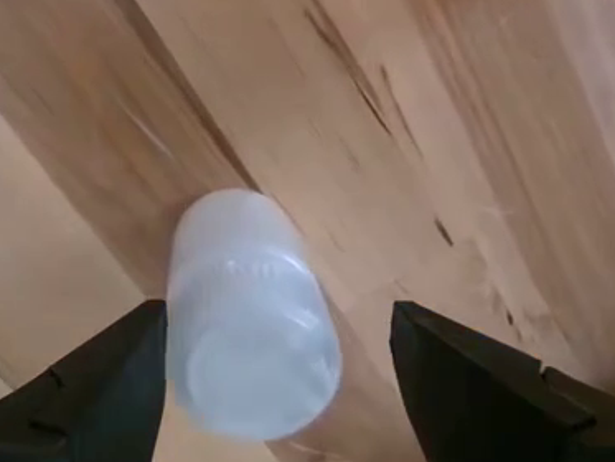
Along the camera's viewing axis, the surface at (381, 433) is 7 in out.
The distance from the camera to the surface at (591, 165) is 6 in.
Measured from the camera, the surface at (553, 117) is 6 in away.
Between the surface at (376, 345) and the surface at (43, 240), the one closer to the camera is the surface at (43, 240).
The z-distance from the camera to the surface at (236, 367) is 4 in.
The surface at (436, 264) sits 6 in from the camera.
